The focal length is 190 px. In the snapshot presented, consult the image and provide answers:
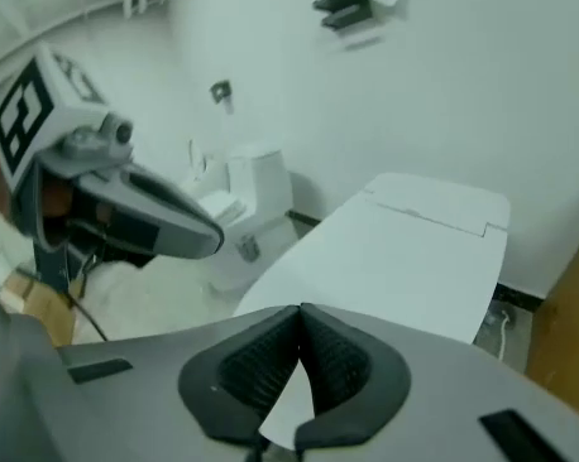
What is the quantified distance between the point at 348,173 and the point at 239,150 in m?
0.560

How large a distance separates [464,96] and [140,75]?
2851 mm

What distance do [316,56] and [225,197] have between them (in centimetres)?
78.1

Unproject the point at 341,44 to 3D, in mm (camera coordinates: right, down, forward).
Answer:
(186, -679, 499)

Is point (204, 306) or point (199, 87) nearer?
point (204, 306)

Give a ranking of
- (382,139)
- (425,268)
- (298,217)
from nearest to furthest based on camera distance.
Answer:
(425,268) < (382,139) < (298,217)

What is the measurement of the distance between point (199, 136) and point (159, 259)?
1475 mm

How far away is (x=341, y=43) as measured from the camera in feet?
1.630

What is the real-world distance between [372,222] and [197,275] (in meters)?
1.204

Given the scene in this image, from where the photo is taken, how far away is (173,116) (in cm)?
184.9

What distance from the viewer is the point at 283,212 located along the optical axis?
995 millimetres

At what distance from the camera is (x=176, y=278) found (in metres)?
1.298

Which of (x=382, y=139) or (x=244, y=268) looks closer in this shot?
(x=382, y=139)

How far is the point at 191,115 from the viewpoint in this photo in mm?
1971

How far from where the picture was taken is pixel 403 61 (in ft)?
1.313

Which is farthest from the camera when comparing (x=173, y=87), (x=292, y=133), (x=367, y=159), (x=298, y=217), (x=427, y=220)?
(x=173, y=87)

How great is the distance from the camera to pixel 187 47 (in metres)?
1.332

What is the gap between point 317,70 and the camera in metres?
0.637

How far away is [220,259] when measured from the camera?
969 mm

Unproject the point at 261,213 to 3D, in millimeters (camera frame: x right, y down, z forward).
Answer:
(-138, -81, 918)

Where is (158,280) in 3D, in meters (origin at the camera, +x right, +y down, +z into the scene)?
(-1.003, 0.400, 1.327)

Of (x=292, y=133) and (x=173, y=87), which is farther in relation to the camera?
(x=173, y=87)

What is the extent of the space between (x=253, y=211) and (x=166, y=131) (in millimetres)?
1922
